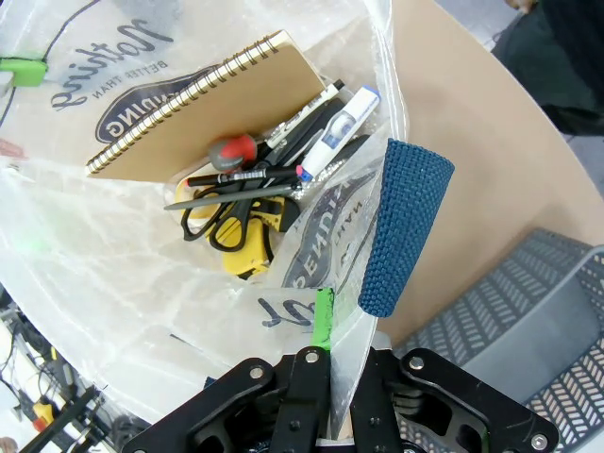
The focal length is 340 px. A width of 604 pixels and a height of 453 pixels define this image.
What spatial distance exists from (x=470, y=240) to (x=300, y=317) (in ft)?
0.819

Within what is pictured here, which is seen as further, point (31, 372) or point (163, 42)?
point (31, 372)

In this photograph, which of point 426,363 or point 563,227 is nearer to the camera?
point 426,363

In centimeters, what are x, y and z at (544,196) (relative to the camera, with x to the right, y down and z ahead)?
(26.6, -4.0, 31.0)

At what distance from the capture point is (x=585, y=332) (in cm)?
32.8

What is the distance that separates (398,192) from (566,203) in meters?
0.341

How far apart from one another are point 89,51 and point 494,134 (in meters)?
0.365

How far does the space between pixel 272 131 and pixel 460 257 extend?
0.779ft

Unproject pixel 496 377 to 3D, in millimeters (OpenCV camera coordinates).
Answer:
(252, 188, 367)

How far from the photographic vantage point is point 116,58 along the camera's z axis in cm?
17.6

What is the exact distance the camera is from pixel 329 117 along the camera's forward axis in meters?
0.296

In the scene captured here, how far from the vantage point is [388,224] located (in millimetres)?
101

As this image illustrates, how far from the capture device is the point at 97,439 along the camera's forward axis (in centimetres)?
72.3

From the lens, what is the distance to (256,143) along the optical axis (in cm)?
31.8

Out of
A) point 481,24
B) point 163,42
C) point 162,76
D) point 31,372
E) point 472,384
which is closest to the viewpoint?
point 472,384

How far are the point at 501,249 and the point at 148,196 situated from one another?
0.380 meters

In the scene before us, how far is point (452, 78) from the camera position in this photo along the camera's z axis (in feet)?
1.001

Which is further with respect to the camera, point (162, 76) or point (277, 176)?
point (277, 176)

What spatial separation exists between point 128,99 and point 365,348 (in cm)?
23.1

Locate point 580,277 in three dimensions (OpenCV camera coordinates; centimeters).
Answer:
(33.2, 5.4, 30.9)

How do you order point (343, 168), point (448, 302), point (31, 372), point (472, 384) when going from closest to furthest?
point (472, 384), point (343, 168), point (448, 302), point (31, 372)

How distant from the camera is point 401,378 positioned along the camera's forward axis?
0.094 metres

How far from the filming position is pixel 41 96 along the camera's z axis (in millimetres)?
174
